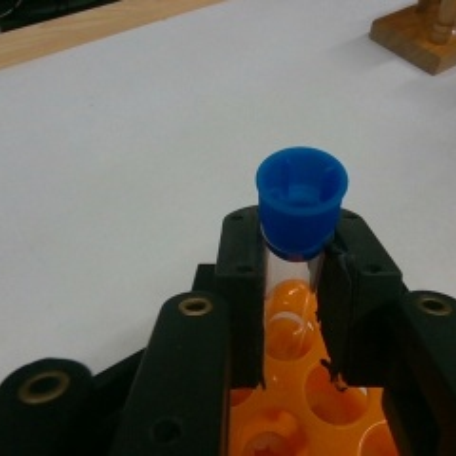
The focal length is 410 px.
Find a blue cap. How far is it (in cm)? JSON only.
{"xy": [303, 179], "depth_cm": 6.9}
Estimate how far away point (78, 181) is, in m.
0.23
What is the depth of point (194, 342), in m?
0.06
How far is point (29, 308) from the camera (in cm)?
18.5
